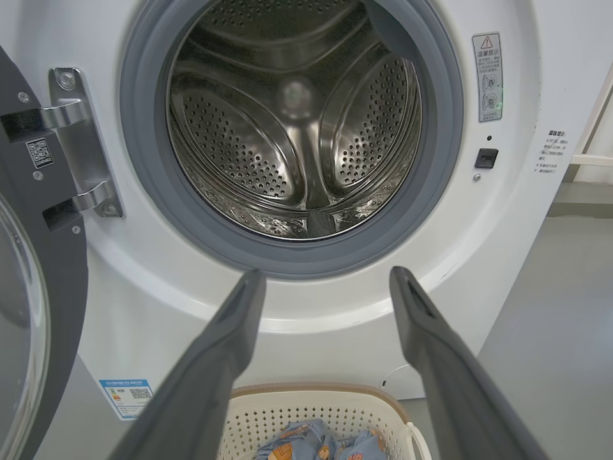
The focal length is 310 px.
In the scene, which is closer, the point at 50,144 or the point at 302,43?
the point at 50,144

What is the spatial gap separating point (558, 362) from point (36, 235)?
33.96 inches

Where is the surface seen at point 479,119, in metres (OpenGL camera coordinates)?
(0.172, 0.109, -0.293)

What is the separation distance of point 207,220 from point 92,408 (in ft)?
1.458

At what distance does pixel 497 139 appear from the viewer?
0.995ft

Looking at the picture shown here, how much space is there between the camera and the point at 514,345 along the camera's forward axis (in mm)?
651

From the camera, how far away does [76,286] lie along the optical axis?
28.1 cm

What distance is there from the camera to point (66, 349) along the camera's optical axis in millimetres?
272

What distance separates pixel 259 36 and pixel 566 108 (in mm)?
441

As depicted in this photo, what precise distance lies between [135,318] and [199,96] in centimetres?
37.0

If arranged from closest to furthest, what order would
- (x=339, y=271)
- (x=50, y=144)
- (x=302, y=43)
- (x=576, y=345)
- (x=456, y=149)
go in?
1. (x=50, y=144)
2. (x=456, y=149)
3. (x=339, y=271)
4. (x=302, y=43)
5. (x=576, y=345)

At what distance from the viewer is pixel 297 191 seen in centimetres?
68.7

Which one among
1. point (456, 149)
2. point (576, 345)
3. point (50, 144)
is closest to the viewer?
point (50, 144)

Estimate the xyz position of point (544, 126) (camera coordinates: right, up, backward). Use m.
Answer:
(0.234, 0.102, -0.282)

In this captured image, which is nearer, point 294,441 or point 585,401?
point 294,441

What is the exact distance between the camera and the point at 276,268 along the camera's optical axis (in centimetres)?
37.9

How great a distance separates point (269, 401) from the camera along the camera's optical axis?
44.4cm

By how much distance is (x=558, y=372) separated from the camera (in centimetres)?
58.9

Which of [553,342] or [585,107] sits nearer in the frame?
[585,107]

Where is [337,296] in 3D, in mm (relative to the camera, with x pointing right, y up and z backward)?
(41, -88, -410)

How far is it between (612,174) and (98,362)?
6.134ft

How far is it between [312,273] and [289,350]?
12.2 cm

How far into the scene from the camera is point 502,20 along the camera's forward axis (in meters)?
0.243
